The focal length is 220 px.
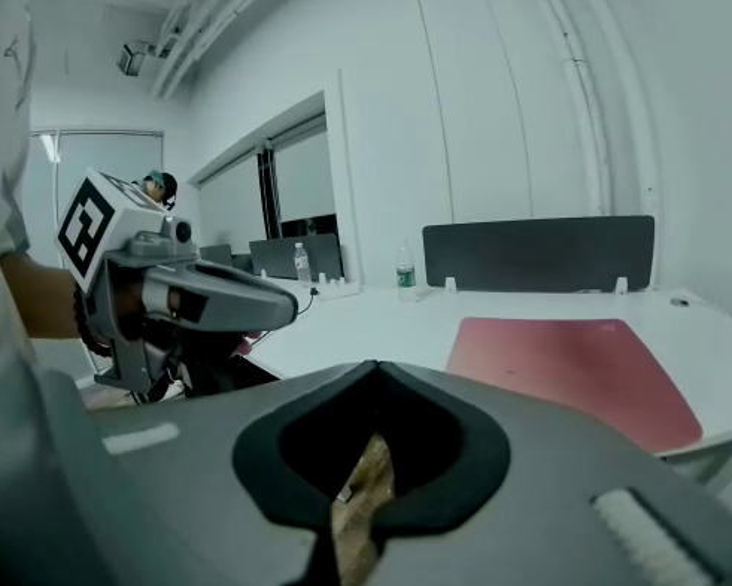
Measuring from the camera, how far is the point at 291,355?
56.7cm

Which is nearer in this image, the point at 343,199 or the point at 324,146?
the point at 343,199

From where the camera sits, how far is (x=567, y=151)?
51.3 centimetres

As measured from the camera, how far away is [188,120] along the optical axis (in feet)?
5.78

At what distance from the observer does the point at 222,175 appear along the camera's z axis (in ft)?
5.95

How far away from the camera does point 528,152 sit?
58.9 cm

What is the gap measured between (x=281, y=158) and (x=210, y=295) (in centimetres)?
167.8

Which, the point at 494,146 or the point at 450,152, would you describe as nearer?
the point at 494,146

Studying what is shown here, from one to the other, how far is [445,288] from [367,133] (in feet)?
2.51

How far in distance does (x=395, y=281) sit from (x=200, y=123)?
2.53 metres

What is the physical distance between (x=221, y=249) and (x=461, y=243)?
6.163ft

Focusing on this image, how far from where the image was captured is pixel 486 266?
711 millimetres

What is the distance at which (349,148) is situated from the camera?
0.93m

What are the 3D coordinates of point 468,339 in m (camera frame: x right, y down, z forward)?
(0.246, 0.118, 0.519)

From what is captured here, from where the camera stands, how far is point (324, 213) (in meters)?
1.37

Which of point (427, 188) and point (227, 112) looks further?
point (227, 112)

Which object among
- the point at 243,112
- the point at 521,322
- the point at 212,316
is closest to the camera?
the point at 212,316

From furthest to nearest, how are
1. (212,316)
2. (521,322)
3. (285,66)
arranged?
(285,66), (521,322), (212,316)

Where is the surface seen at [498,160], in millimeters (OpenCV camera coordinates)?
(489, -474, 654)

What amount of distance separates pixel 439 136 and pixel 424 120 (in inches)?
3.86

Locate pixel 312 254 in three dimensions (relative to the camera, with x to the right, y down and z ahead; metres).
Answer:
(-0.276, -0.193, 1.126)

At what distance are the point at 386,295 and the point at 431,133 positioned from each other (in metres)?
0.68

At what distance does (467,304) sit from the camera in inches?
27.38
